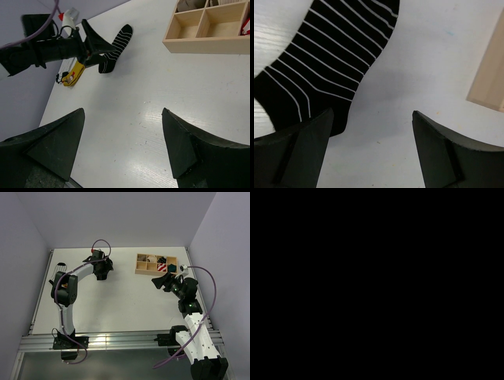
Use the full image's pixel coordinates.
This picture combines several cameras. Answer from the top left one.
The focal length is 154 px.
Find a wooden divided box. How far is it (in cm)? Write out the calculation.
Position in the image: (203, 45)
Edge pixels: (169, 27), (241, 27)
Span in the image = 241 - 169 = 72 px
Actual span ≈ 15.4 cm
Distance from the camera = focal length · actual span / span in the image = 154 · 15.4 / 72 = 32.9 cm
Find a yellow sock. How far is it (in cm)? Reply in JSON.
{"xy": [74, 74], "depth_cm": 69.6}
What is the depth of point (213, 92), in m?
0.318
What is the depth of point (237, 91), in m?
0.290
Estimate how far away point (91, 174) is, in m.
0.455
